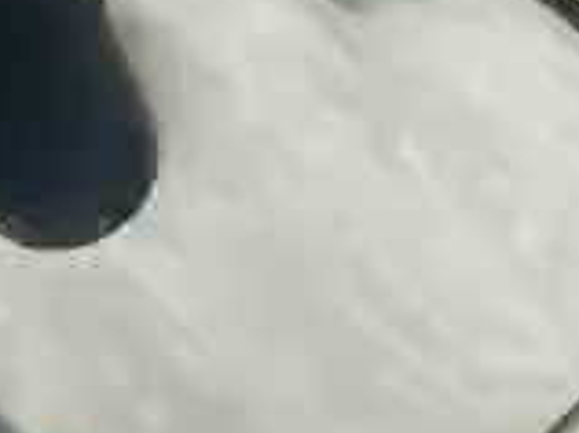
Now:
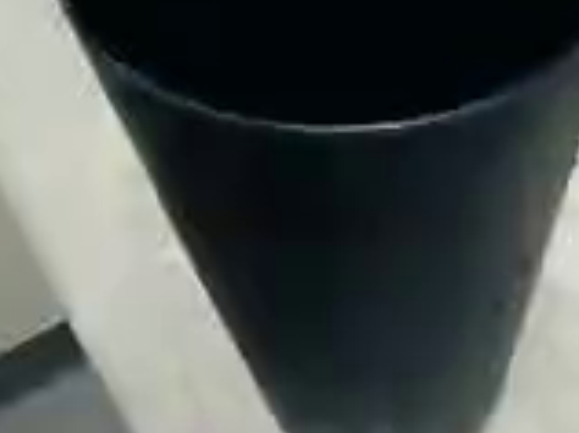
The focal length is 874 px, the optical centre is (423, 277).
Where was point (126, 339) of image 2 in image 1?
out of view
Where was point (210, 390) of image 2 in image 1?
out of view
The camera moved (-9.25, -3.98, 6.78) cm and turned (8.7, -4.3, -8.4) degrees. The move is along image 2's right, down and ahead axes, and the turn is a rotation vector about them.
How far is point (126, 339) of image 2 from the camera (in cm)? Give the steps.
Same point in image 1: out of view, so can't triangulate
Estimated depth ≈ 27.9 cm
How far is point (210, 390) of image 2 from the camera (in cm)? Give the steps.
Same point in image 1: out of view, so can't triangulate
Estimated depth ≈ 27.0 cm
